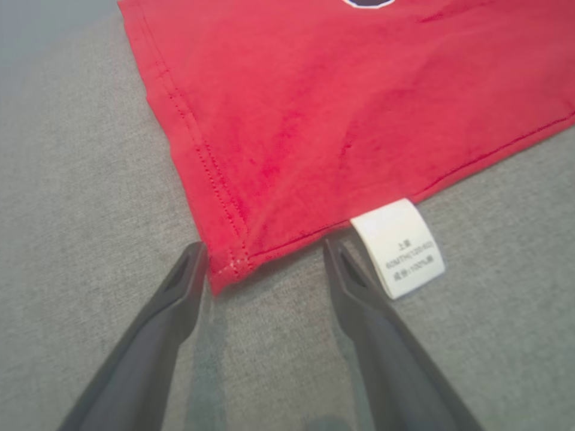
What's the distance to point (421,90) from the camera position?
[A] 3.3 inches
[B] 1.9 inches
[C] 5.5 inches
Answer: [C]
What's the distance to the white care label located at (399,248) from the camera position?
[A] 2.1 inches
[B] 4.2 inches
[C] 1.0 inches
Answer: [B]
What's the distance to point (368,290) from the camera position?
[A] 3.2 inches
[B] 9.4 inches
[C] 5.5 inches
[D] 1.9 inches
Answer: [A]
What's the distance to point (8,124) from the camera position?
[A] 3.6 inches
[B] 31.1 inches
[C] 7.4 inches
[D] 15.2 inches
Answer: [C]
What's the distance to point (412,215) from the camera position?
[A] 4.4 inches
[B] 9.1 inches
[C] 2.1 inches
[D] 19.2 inches
Answer: [A]
What's the distance to point (336,71) from the camera position?
[A] 6.0 inches
[B] 3.7 inches
Answer: [A]
Give me the direct distance from the white care label located at (399,248) to point (336,71).
[A] 3.9 inches
[B] 1.9 inches
Answer: [A]
